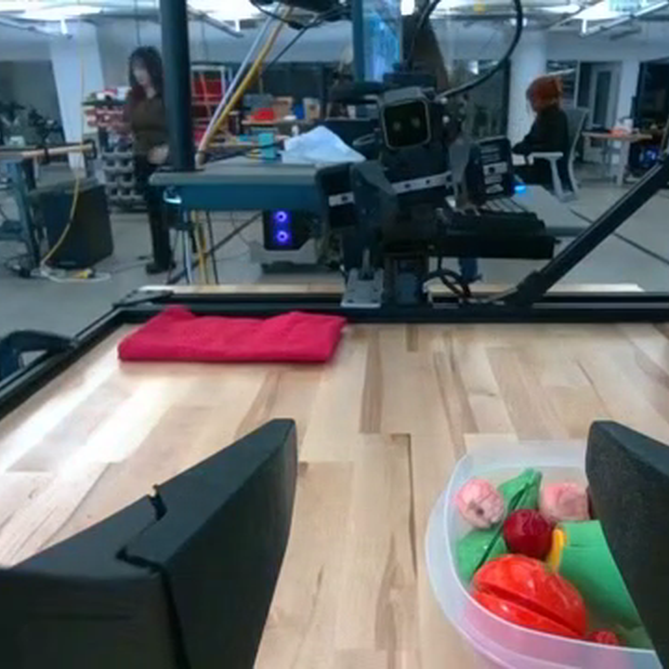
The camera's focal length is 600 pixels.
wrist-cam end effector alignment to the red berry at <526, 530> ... 6 centimeters right; 15 centimeters down
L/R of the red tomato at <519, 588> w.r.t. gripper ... right
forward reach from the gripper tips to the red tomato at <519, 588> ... 13 centimeters
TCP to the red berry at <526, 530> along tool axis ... 18 centimeters
